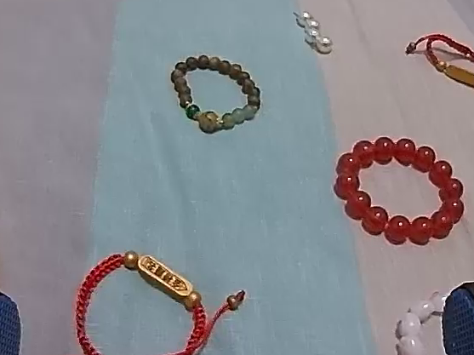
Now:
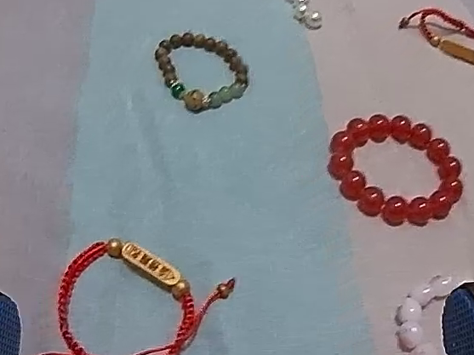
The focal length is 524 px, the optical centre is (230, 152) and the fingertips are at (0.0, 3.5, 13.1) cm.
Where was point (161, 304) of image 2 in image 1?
[174, 314]
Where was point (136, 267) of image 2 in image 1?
[151, 279]
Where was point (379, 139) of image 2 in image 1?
[384, 161]
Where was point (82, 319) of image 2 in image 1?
[99, 326]
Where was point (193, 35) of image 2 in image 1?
[208, 58]
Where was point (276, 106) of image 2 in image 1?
[288, 128]
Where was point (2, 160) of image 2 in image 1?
[25, 173]
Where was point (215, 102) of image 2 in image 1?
[228, 123]
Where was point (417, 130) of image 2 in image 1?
[421, 153]
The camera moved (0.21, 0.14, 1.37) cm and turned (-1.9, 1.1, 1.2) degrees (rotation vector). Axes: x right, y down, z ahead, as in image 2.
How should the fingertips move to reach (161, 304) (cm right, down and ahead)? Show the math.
Match in image 1: (174, 314)
Lens distortion: small
With the camera's turn undone = (174, 314) rotated by (1.9, -1.1, -1.2) degrees = (168, 297)
Parallax in x = 168 - 161 = 7 px, too small to triangulate
Depth ≈ 22.7 cm
Right of the camera ≈ -3.1 cm
Down from the camera ≈ 6.8 cm
From the fingertips = (right, down, depth) - fingertips = (-3.1, 6.8, 22.7) - (0.0, 3.5, 13.1) = (-3.1, 3.3, 9.6) cm
Is that point where the fingertips would close? no
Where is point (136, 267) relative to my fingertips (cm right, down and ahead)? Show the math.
Match in image 1: (151, 279)
Lens distortion: small
With the camera's turn undone = (151, 279) rotated by (1.9, -1.1, -1.2) degrees = (144, 263)
Parallax in x = 144 - 136 = 8 px, too small to triangulate
Depth ≈ 23.6 cm
Right of the camera ≈ -4.4 cm
Down from the camera ≈ 5.3 cm
From the fingertips = (right, down, depth) - fingertips = (-4.4, 5.3, 23.6) - (0.0, 3.5, 13.1) = (-4.4, 1.8, 10.5) cm
Is that point where the fingertips would close? no
